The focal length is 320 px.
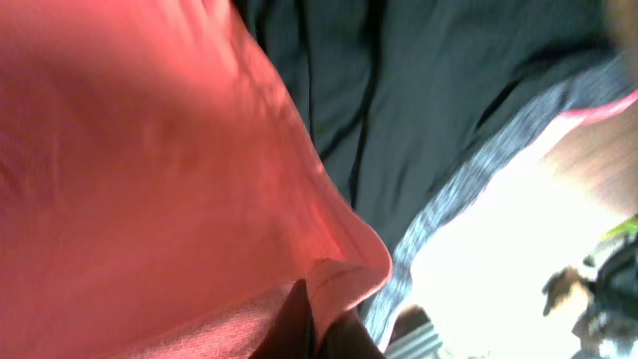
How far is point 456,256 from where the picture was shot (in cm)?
34.3

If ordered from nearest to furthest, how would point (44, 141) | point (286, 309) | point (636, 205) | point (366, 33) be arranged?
point (286, 309) < point (44, 141) < point (366, 33) < point (636, 205)

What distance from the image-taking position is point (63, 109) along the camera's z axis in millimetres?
168

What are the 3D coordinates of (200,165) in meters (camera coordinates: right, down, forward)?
(-0.072, -0.008, 0.201)

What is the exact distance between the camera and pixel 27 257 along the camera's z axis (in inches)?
6.84

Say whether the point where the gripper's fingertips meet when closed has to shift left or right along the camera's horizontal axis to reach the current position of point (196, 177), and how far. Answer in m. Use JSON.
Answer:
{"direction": "left", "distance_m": 0.074}

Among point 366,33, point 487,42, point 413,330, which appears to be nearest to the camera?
point 366,33

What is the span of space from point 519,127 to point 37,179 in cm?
35.4

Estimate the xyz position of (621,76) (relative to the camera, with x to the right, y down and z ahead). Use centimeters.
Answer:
(27.2, -9.1, 28.6)

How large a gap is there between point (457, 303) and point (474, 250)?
76 mm

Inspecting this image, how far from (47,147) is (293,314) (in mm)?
175

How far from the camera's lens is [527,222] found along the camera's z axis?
35.2 centimetres

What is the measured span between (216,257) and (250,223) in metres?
0.029

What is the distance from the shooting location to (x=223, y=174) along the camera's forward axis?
0.203 metres

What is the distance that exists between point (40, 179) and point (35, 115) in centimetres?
3.3

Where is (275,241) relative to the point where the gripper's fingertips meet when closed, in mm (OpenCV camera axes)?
(-25, 5, 108)

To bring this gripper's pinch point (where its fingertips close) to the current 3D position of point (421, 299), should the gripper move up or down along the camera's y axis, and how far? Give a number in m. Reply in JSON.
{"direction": "down", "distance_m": 0.099}

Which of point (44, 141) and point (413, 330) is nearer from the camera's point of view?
point (44, 141)

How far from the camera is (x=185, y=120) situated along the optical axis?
0.640ft

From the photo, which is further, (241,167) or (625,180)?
(625,180)

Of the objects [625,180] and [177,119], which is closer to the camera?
[177,119]

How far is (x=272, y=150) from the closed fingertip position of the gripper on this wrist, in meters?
0.125

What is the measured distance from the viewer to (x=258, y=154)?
0.204 m

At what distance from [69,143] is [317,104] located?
0.145 meters

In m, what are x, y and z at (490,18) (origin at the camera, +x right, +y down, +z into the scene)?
(0.131, -0.120, 0.240)

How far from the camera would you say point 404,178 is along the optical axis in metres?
0.267

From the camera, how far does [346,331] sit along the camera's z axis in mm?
63
